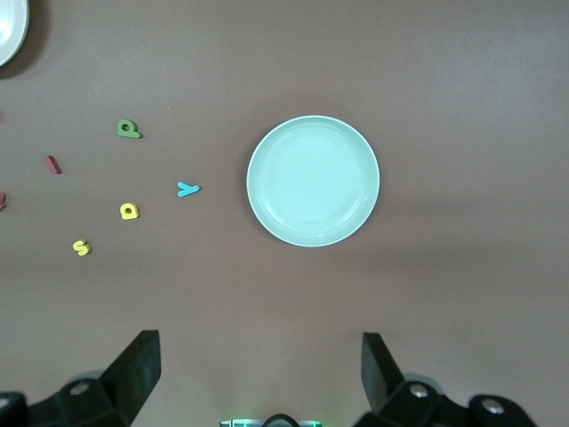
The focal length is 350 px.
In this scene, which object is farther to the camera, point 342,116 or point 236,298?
point 236,298

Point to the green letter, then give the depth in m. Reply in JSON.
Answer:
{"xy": [130, 130], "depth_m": 0.510}

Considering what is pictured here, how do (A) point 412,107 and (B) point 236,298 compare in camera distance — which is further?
(B) point 236,298

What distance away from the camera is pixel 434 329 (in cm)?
60.2

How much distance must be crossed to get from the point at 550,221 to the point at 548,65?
0.786 ft

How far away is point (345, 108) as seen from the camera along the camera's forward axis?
51.0 centimetres

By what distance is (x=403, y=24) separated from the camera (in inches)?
18.90

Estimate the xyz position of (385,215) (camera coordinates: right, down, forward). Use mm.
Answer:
(158, 1, 551)

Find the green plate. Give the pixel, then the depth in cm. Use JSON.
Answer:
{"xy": [313, 181], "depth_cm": 53.4}

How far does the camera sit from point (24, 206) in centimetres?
54.5

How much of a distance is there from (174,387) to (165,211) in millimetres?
338

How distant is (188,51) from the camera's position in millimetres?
488

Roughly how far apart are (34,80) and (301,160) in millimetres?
408

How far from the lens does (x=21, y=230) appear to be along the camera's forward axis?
0.555m

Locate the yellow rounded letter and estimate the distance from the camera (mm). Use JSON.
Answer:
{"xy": [130, 211], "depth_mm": 549}

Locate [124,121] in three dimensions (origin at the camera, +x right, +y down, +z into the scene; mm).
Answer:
(-239, -138, 506)

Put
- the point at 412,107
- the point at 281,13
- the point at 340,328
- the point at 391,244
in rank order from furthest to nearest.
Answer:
the point at 340,328, the point at 391,244, the point at 412,107, the point at 281,13

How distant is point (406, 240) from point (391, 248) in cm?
2.7

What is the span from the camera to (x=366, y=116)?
1.680 ft

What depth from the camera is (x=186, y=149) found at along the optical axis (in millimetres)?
524
